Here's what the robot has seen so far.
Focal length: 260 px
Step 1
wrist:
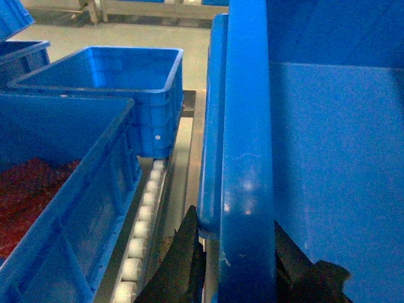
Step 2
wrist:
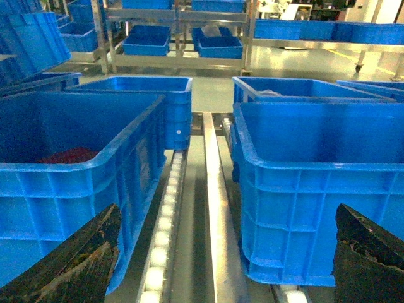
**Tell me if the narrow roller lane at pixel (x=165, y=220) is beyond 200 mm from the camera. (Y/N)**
Y.

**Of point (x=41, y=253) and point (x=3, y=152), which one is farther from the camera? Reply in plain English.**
I think point (x=3, y=152).

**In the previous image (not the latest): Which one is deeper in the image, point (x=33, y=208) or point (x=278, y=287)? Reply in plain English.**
Point (x=33, y=208) is the more distant one.

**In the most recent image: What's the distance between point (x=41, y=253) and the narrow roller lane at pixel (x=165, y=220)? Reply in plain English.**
Around 211 mm.

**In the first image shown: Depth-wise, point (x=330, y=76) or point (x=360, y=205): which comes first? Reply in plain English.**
I'd say point (x=360, y=205).

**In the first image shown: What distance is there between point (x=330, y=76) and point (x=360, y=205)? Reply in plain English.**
Roughly 149 mm in a straight line.

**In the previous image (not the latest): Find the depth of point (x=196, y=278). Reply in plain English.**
Close to 74 mm.

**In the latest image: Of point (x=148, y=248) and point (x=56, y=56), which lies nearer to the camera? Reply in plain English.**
It looks like point (x=148, y=248) is nearer.

